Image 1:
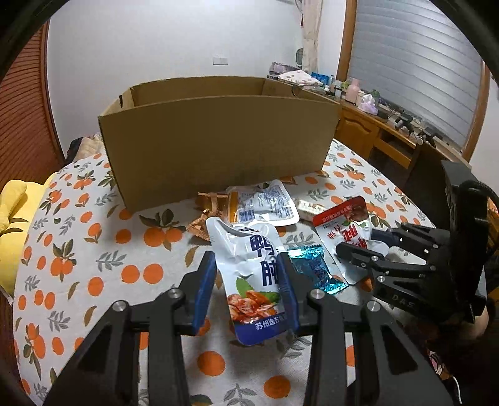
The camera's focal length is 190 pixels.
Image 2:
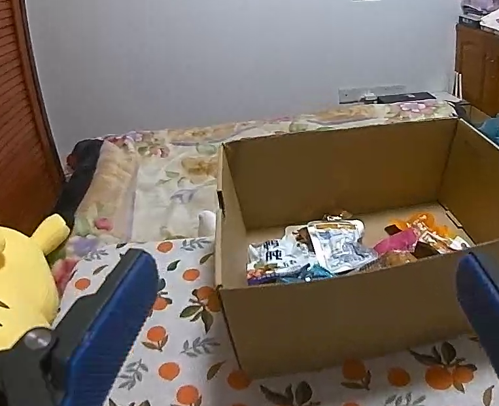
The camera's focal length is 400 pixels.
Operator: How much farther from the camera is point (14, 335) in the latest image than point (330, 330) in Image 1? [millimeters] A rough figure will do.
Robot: 424 mm.
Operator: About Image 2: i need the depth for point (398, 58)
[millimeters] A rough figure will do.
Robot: 2105 mm.
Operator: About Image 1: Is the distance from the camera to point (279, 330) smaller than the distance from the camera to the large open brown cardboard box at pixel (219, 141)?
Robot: Yep.
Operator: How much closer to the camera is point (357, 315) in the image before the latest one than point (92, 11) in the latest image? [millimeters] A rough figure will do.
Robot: 1777 mm.
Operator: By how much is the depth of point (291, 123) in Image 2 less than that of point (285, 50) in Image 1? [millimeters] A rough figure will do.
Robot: 281 mm.
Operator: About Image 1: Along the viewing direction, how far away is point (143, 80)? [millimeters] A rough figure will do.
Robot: 1381 mm.
